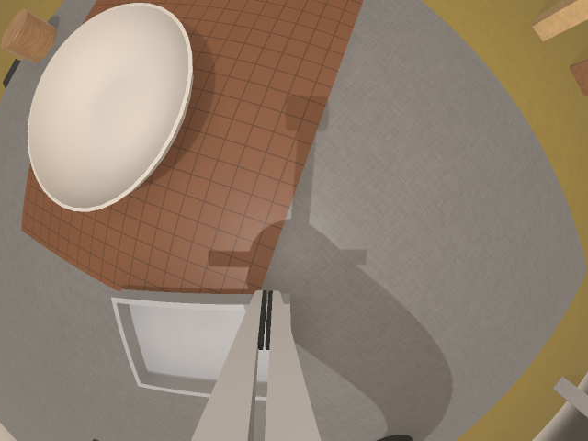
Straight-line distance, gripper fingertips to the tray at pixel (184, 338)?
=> 0.142 metres
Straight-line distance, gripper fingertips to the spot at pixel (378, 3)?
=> 0.295 metres
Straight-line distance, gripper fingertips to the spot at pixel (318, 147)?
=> 0.129 metres
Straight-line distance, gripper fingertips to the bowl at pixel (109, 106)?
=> 0.232 metres
